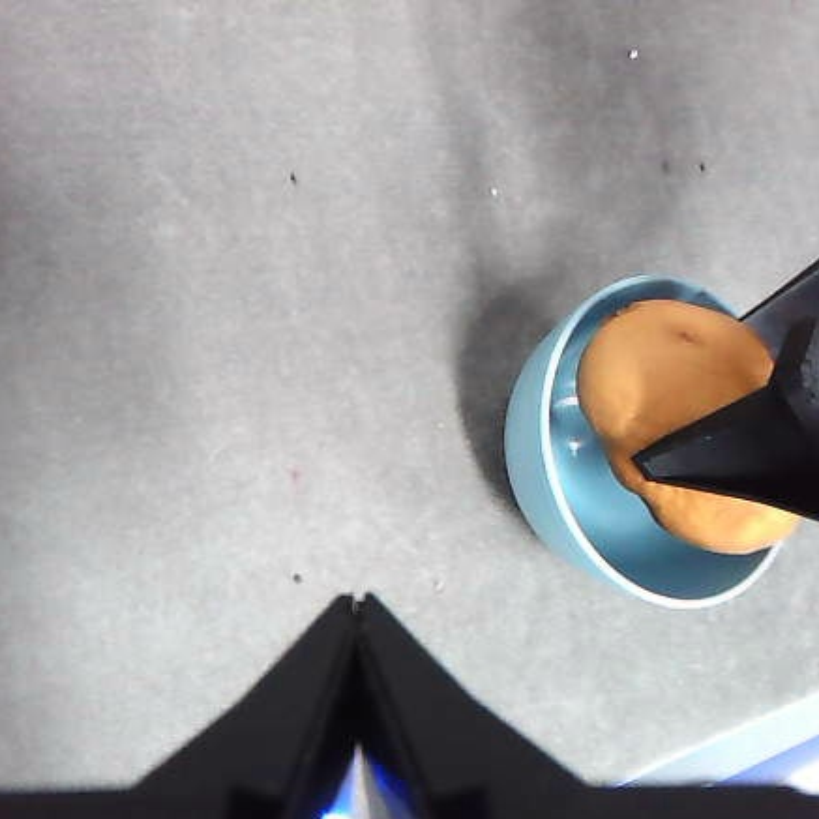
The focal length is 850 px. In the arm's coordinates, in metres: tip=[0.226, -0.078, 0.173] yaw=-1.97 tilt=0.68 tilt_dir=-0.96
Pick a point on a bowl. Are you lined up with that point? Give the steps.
Bowl: at (548, 452)
Where the gripper would land, going straight down: (151, 642)
Offset right in the picture ≈ 0.119 m
Offset up in the picture ≈ 0.062 m
Picture right, in the arm's axes = (cos(yaw), sin(yaw)) = (cos(-1.97), sin(-1.97)) = (-0.389, -0.921)
Picture up, in the arm's axes = (-sin(yaw), cos(yaw)) = (0.921, -0.389)
Move = offset right * picture right + offset up * picture up = 0.119 * (-0.389, -0.921) + 0.062 * (0.921, -0.389) = (0.011, -0.134) m
New position = tip + move = (0.226, -0.078) + (0.011, -0.134) = (0.237, -0.212) m
Distance to move = sqrt(0.011^2 + (-0.134)^2) = 0.134 m
Lined up (within 0.02 m)? 0.134 >= 0.02, so no
